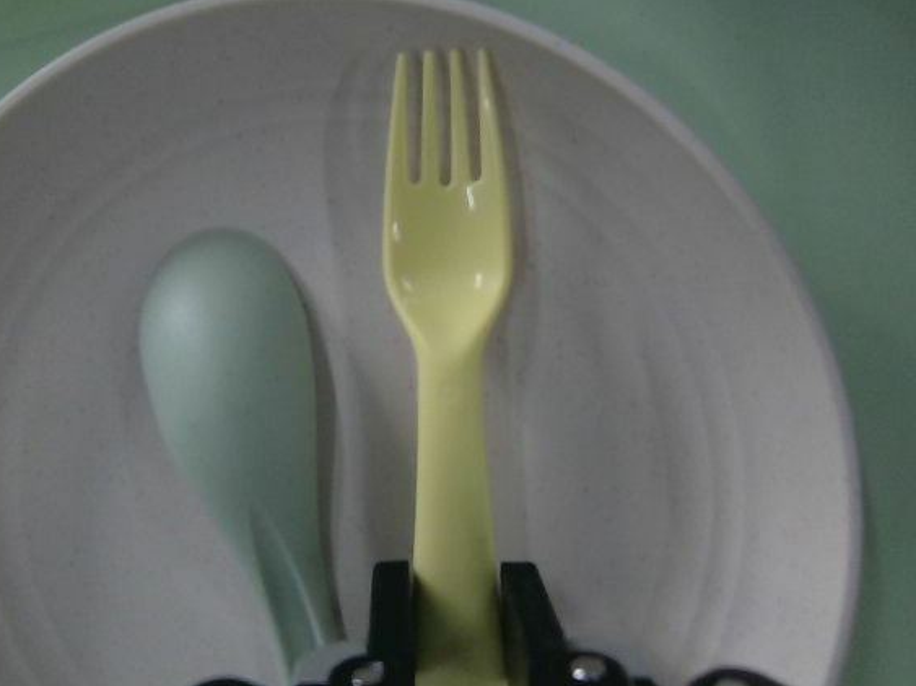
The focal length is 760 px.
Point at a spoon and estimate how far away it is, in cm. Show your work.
Location: (223, 329)
Opposite edges: (208, 231), (261, 600)
Size in pixels = sqrt((261 - 208)^2 + (600 - 231)^2) = 373 px
Real size ≈ 8.0 cm
Depth = focal length * real size / size in pixels = 760 * 8.0 / 373 = 16.3 cm
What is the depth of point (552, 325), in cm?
15.9
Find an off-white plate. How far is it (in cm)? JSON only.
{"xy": [676, 481], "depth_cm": 15.6}
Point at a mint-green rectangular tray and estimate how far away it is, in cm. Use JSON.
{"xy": [780, 51], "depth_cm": 15.7}
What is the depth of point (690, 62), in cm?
15.9
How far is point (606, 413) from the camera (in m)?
0.158
